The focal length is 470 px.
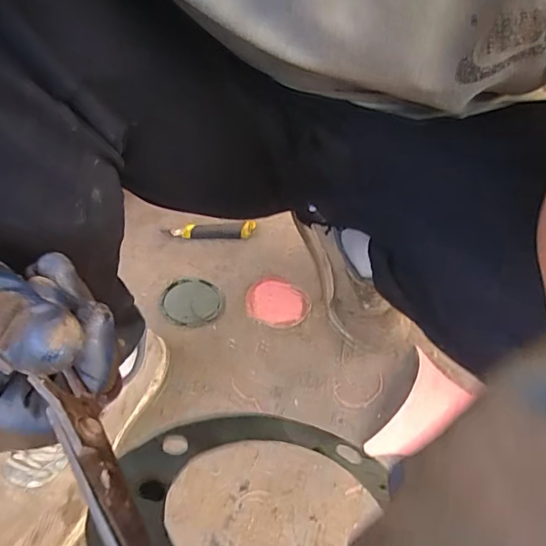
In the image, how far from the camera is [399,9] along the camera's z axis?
0.215m

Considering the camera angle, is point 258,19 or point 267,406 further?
point 267,406

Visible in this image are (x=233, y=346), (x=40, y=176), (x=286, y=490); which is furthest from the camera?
(x=233, y=346)

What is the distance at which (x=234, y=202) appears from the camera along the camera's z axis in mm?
454

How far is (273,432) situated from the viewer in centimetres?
25.1

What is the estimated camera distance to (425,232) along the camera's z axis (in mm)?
400

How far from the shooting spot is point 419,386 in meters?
0.627

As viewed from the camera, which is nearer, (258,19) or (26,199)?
(258,19)

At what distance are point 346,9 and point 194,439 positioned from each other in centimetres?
22.1

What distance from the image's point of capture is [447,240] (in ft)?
1.259

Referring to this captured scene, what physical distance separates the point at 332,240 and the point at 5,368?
0.508 metres

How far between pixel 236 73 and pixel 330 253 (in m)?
0.364

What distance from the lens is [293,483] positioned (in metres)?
0.552

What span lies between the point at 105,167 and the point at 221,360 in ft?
1.325

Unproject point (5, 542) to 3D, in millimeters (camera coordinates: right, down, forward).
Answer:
(-253, 255, 440)

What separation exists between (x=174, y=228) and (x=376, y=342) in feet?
1.326

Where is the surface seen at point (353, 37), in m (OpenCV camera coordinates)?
(0.040, -0.118, 0.233)

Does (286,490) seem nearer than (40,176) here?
No

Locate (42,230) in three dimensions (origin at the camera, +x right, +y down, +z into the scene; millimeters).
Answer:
(-140, -26, 283)

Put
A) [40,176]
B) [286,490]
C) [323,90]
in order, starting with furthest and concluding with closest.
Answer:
[286,490] > [323,90] > [40,176]

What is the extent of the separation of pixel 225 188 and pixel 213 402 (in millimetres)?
313

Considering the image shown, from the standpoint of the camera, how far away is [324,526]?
1.711 ft

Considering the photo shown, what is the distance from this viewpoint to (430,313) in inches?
18.85
